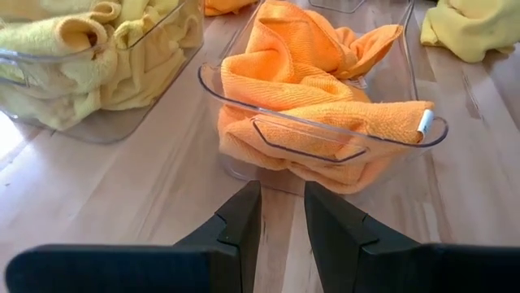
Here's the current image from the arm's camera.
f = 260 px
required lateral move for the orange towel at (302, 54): right
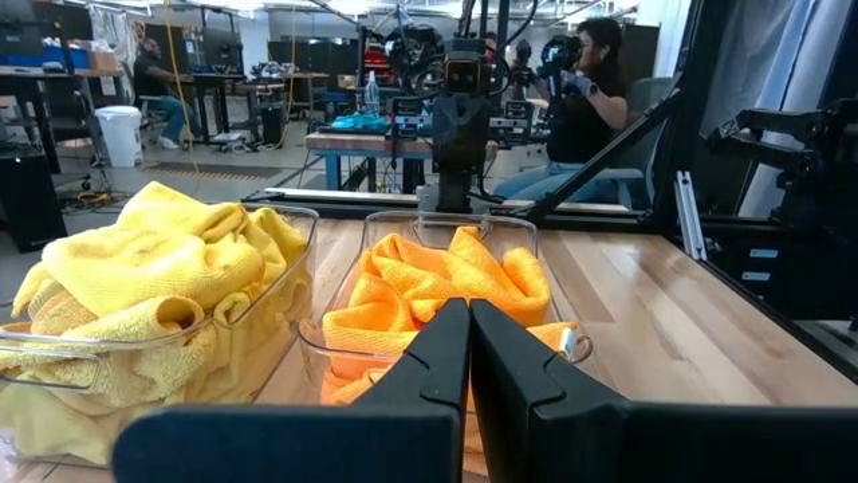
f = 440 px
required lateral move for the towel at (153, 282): left
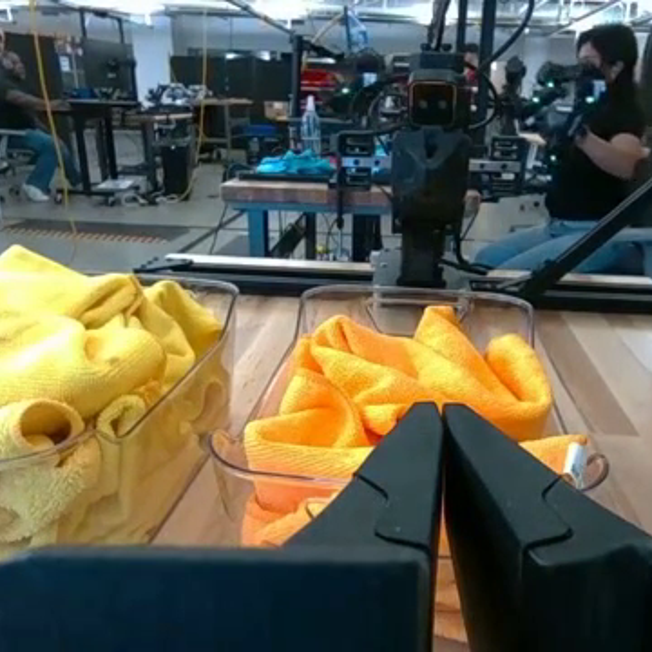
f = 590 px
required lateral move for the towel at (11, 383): left
